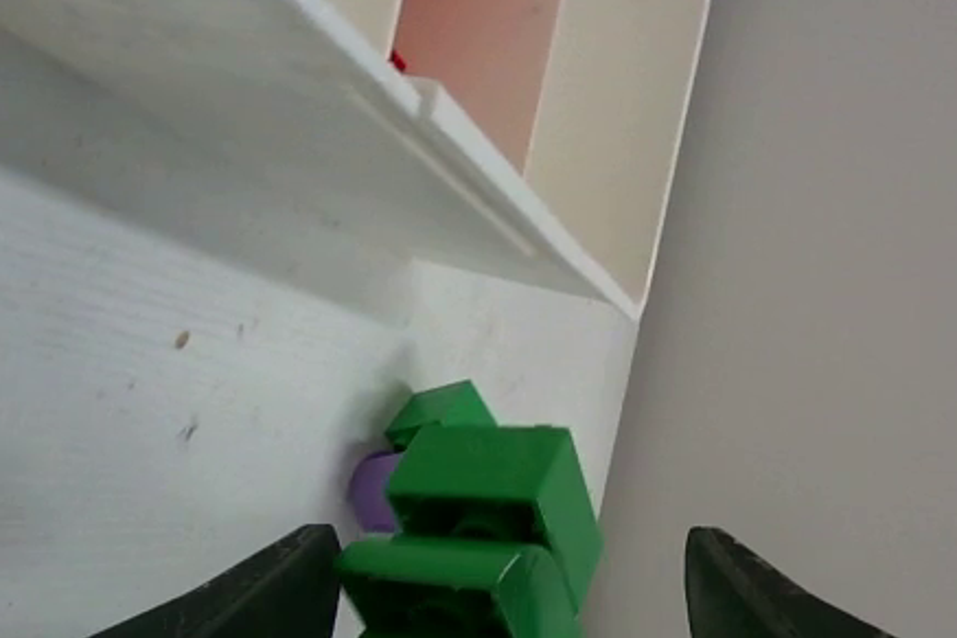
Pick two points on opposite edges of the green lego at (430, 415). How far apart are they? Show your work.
Physical size ≈ 4.1 cm
Edges: (388, 426), (483, 402)
Size in pixels = √((483 - 388)² + (426 - 402)²) = 98 px
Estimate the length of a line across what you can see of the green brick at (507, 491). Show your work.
Physical size ≈ 3.9 cm
Edges: (410, 449), (599, 531)
Size in pixels = √((599 - 410)² + (531 - 449)²) = 206 px
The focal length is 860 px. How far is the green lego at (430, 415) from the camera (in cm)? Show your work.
Depth = focal length · physical size / size in pixels = 860 · 4.1 / 98 = 36.0 cm
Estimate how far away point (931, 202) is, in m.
0.76
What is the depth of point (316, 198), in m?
0.26
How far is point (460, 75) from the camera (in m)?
0.26
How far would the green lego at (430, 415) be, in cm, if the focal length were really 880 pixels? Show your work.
Depth = focal length · physical size / size in pixels = 880 · 4.1 / 98 = 36.8 cm
